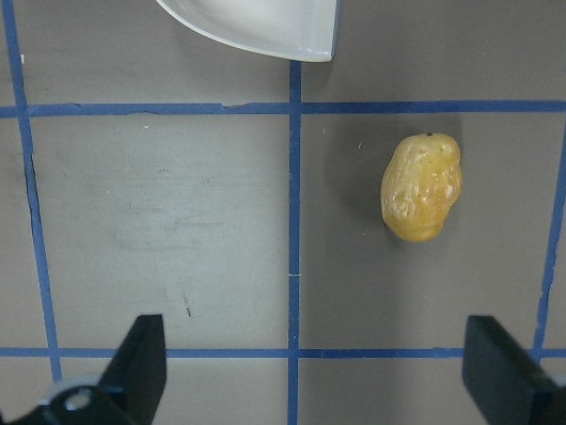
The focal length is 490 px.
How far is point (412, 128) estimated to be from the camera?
438mm

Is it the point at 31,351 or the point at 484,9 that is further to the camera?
the point at 31,351

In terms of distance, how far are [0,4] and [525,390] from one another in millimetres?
472

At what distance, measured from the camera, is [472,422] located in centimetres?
48.5

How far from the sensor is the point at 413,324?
18.40 inches

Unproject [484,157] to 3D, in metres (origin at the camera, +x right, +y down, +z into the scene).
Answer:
(0.179, -0.049, 0.444)

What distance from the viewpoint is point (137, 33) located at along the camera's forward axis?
42.0cm

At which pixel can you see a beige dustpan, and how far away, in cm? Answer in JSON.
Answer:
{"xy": [250, 3], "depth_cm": 40.8}

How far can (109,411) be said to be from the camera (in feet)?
0.309

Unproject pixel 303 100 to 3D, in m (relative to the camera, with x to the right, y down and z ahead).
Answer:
(0.018, -0.097, 0.431)

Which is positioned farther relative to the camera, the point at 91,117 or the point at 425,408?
the point at 425,408

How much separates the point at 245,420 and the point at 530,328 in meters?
0.287

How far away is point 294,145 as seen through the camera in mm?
437

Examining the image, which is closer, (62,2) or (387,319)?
(62,2)

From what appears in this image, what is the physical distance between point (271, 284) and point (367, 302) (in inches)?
3.61

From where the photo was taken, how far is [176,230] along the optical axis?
448mm

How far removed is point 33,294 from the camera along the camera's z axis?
0.454 meters

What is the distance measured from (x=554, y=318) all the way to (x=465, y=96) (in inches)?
8.94
